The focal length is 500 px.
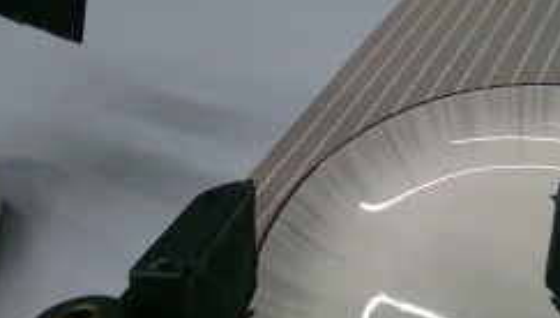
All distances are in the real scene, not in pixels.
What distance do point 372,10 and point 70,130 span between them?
0.711ft

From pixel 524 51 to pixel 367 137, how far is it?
0.412 ft

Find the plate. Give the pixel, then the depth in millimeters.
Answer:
[478,268], 180 millimeters

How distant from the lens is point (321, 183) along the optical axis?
0.199 m

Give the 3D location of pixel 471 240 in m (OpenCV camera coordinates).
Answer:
(0.075, 0.032, 0.189)

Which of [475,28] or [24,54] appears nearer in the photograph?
[475,28]

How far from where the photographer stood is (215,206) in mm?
89

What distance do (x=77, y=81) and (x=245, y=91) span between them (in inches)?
5.84

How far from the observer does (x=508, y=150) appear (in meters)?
0.202

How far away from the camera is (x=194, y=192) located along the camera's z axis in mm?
265

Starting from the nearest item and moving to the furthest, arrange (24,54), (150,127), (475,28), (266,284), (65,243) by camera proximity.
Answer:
1. (266,284)
2. (65,243)
3. (475,28)
4. (150,127)
5. (24,54)

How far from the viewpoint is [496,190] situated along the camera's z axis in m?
0.199

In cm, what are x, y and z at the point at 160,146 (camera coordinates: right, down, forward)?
(-6.8, -0.7, 30.5)

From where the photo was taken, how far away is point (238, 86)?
0.327m

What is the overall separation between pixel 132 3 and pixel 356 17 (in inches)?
8.95

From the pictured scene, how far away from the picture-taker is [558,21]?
275 mm

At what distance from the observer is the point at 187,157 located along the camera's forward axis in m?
0.289

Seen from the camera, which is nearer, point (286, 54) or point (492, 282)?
point (492, 282)
